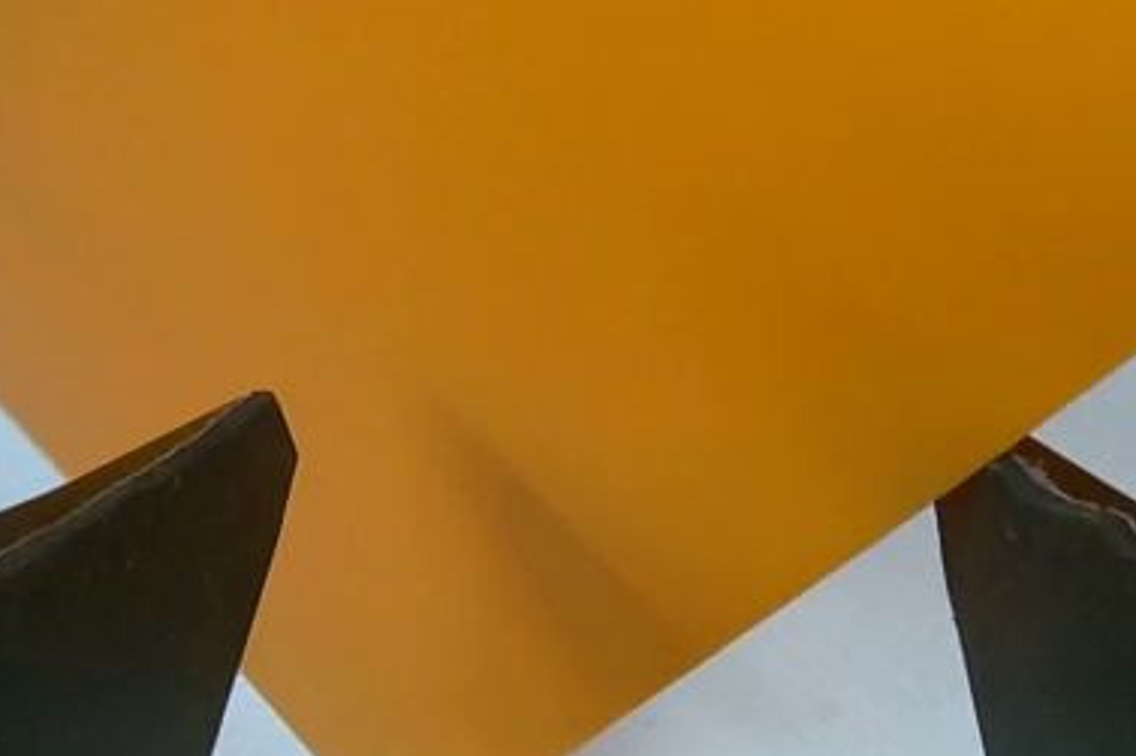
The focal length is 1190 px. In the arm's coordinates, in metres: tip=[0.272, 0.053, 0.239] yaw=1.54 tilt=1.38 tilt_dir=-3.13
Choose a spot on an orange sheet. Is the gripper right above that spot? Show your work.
Orange sheet: pixel (673, 34)
Spot straight below the gripper: (638, 480)
Error right in the image ≈ 0.013 m
Error up in the image ≈ 0.038 m
Image right, in the arm's axes = (cos(yaw), sin(yaw)) = (cos(1.54), sin(1.54)) = (0.031, 1.000)
Image up, in the arm's axes = (-sin(yaw), cos(yaw)) = (-1.000, 0.031)
Move = error right * image right + error up * image up = 0.013 * (0.031, 1.000) + 0.038 * (-1.000, 0.031) = (-0.038, 0.014) m
Target = tip + move = (0.272, 0.053) + (-0.038, 0.014) = (0.234, 0.067) m
Length of the move = sqrt((-0.038)^2 + 0.014^2) = 0.040 m
Lined up (within 0.02 m)? 0.040 >= 0.02, so no
